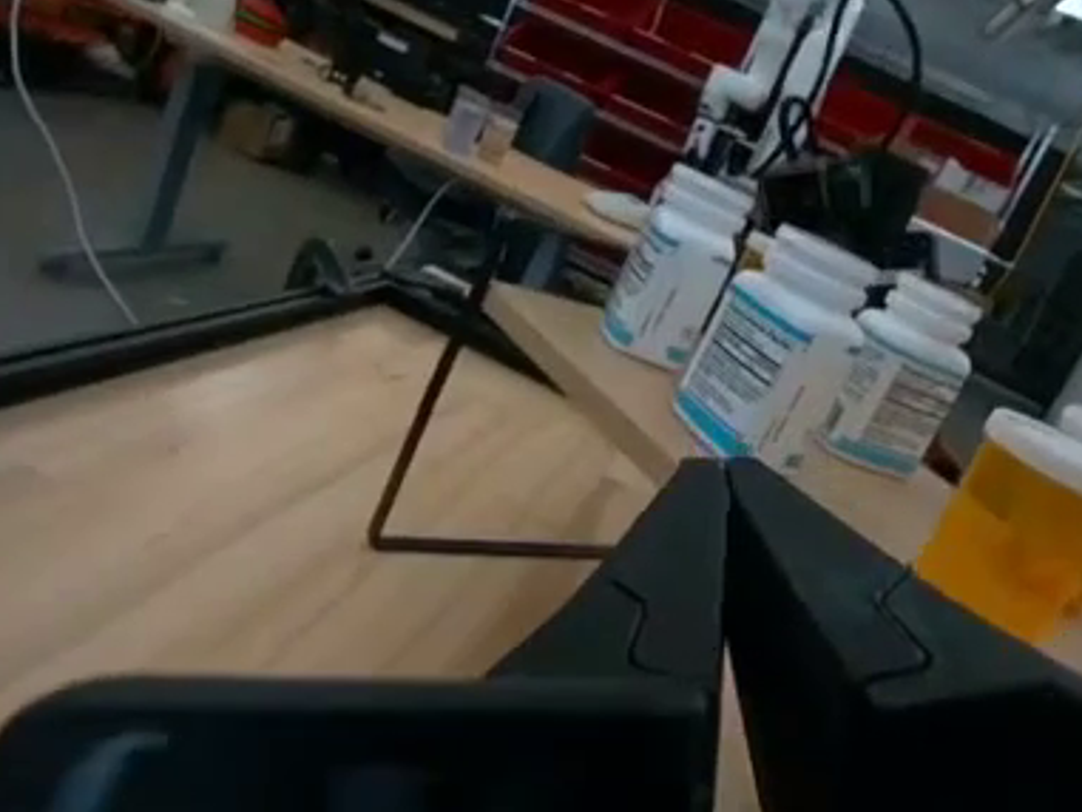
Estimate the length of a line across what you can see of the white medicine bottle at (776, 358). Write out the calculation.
Actual size ≈ 4.8 cm
Endpoints: (712, 323), (824, 384)
Size in pixels = √((824 - 712)² + (384 - 323)²) = 128 px
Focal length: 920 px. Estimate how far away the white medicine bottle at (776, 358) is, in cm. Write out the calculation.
Distance from the camera = focal length · actual size / size in pixels = 920 · 4.8 / 128 = 34.5 cm
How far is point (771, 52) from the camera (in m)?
2.46
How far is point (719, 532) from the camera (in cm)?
8.5
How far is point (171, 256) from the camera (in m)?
2.98
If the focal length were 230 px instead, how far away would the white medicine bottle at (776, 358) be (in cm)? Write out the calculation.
Distance from the camera = focal length · actual size / size in pixels = 230 · 4.8 / 128 = 8.6 cm
